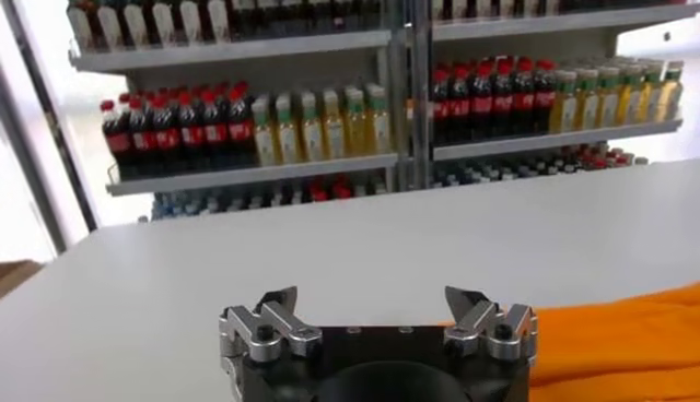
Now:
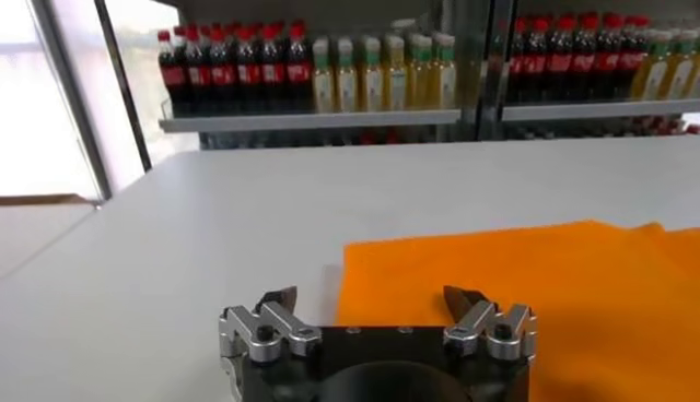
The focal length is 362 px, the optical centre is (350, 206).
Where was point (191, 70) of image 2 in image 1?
[136, 136]
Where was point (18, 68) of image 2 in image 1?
out of view
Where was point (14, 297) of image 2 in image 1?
out of view
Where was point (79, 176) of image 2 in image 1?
[34, 241]
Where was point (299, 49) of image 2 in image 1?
[238, 110]
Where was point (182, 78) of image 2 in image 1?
[126, 143]
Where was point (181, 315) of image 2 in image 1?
out of view
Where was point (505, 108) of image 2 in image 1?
[437, 149]
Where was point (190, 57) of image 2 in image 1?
[134, 124]
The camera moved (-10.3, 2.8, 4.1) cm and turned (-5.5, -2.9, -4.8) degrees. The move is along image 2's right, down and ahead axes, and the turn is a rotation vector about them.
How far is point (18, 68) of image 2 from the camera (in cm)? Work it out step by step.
In image 1: out of view, so can't triangulate
Depth by eye ≈ 160.4 cm
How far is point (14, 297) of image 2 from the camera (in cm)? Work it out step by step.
In image 1: out of view, so can't triangulate
Depth by eye ≈ 28.1 cm
